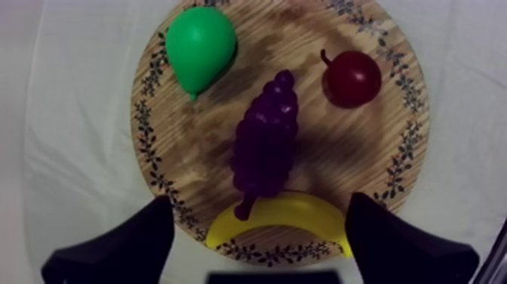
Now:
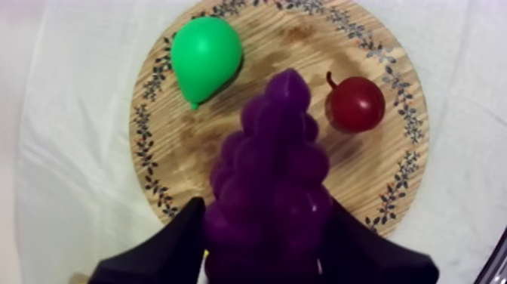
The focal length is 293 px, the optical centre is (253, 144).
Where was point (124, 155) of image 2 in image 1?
[127, 154]
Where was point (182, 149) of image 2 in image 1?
[185, 141]
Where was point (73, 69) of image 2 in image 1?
[71, 75]
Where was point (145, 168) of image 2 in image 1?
[150, 164]
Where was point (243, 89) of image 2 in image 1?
[239, 75]
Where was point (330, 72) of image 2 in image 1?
[324, 50]
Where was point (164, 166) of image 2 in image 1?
[168, 160]
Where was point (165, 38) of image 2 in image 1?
[159, 33]
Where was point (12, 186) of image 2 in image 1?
[20, 199]
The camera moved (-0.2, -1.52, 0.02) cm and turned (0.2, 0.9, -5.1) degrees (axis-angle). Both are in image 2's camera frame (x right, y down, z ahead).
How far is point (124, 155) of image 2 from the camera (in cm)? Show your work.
In image 1: (127, 154)
Lens distortion: too large to triangulate
Depth ≈ 34.3 cm
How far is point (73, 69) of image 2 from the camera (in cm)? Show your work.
In image 1: (71, 75)
Lens distortion: too large to triangulate
Depth ≈ 34.2 cm
